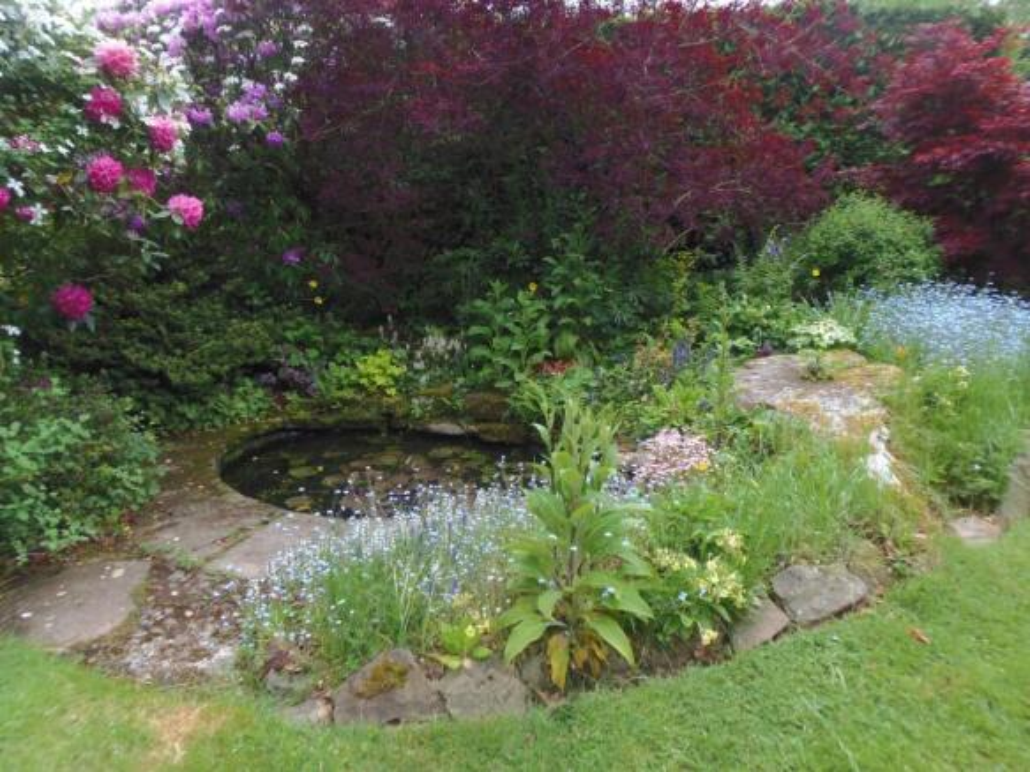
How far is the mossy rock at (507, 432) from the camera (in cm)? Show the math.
Edges: (471, 428), (535, 433)
True size ≈ 42.3 cm
Apparent size = √((535 - 471)² + (433 - 428)²) = 64 px
Focal length ≈ 710 px
Depth = focal length · true size / apparent size = 710 · 42.3 / 64 = 469.3 cm
